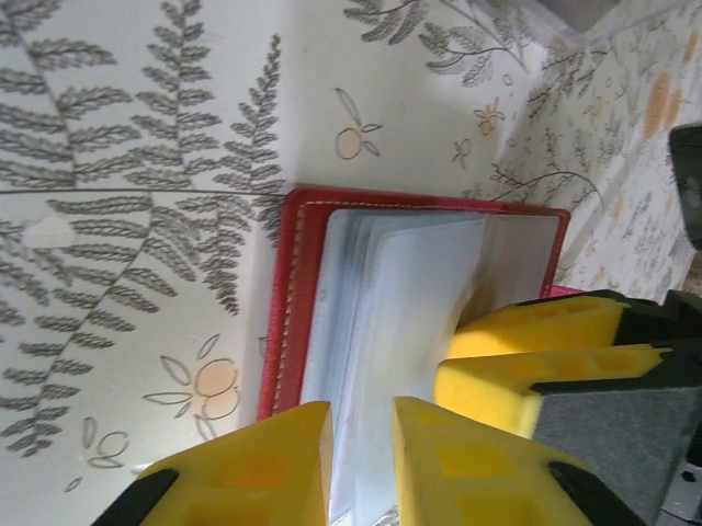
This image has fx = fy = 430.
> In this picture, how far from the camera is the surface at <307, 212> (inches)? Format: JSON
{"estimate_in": 4.0}
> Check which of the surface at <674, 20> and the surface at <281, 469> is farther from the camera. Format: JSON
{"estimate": "surface at <674, 20>"}
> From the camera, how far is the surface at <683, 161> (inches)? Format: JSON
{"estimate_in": 5.3}
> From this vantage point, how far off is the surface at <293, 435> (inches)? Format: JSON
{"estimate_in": 2.9}
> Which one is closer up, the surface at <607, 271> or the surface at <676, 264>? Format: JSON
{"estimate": "surface at <607, 271>"}
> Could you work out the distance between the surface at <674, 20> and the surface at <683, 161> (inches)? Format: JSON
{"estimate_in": 6.8}
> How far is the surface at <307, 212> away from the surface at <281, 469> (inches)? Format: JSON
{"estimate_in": 2.2}
